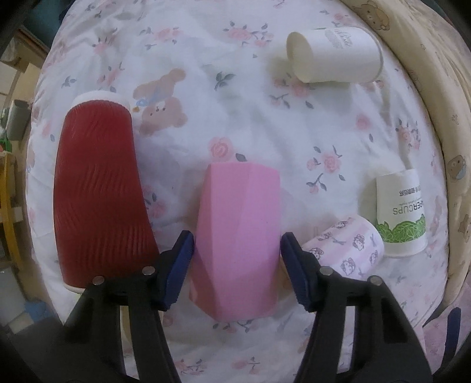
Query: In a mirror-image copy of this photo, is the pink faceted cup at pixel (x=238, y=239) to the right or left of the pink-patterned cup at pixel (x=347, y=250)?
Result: right
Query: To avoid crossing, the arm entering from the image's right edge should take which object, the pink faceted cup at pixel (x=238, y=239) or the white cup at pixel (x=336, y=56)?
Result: the white cup
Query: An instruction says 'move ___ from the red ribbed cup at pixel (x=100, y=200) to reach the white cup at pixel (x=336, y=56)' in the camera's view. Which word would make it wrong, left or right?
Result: left
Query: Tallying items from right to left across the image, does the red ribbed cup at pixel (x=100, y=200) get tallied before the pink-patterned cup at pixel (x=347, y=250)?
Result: no
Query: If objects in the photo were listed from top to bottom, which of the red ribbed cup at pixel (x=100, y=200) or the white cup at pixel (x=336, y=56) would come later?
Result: the red ribbed cup
